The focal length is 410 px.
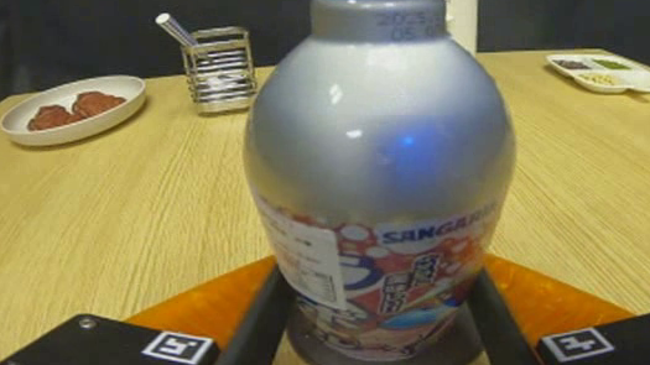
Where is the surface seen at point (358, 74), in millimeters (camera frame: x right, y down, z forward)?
(7, -27, 85)

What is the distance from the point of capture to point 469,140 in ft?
0.28

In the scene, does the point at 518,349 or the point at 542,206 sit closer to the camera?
the point at 518,349

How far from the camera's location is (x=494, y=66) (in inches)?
19.30

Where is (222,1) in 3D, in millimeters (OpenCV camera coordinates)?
(-171, -320, 569)

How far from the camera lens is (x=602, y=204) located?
0.21 m

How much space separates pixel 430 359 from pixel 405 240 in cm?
9.2

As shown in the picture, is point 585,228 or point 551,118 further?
point 551,118

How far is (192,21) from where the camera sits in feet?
1.92

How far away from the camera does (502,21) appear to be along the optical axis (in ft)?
1.93

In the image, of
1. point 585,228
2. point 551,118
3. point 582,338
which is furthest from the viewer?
point 551,118

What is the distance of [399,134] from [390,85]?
0.040 feet

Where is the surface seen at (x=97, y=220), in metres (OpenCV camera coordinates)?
(-0.146, 0.034, 0.233)

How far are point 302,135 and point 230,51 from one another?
12.38 inches

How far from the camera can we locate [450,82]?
85mm

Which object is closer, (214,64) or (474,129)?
(474,129)

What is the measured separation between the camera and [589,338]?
3.05 inches

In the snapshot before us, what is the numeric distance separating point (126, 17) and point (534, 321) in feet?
2.34

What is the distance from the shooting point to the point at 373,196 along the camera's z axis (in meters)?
0.09

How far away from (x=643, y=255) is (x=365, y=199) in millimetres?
188

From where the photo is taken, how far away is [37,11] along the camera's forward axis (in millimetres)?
546

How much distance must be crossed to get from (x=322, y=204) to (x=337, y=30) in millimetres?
46

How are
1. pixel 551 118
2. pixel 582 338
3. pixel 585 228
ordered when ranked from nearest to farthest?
1. pixel 582 338
2. pixel 585 228
3. pixel 551 118
